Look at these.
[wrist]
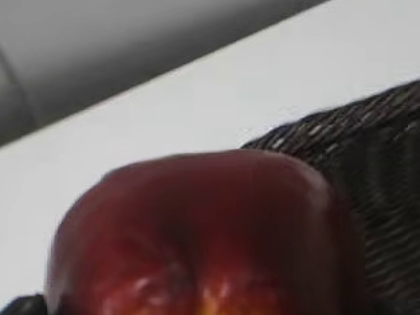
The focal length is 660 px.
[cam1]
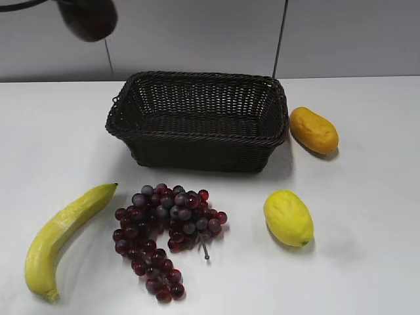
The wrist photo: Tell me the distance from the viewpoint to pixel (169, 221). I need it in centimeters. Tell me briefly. 10.4 centimeters.
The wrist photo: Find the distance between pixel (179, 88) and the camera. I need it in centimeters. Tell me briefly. Looks like 47.3 centimeters.
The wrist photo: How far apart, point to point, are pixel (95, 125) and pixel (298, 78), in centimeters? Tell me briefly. ~14.7 centimeters
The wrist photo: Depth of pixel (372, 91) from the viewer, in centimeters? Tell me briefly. 45.9 centimeters.
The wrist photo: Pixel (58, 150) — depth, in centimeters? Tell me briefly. Estimated at 45.8 centimeters.
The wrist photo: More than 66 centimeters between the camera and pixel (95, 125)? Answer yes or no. no
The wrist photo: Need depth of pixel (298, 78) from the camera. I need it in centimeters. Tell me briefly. Looks like 46.8 centimeters.
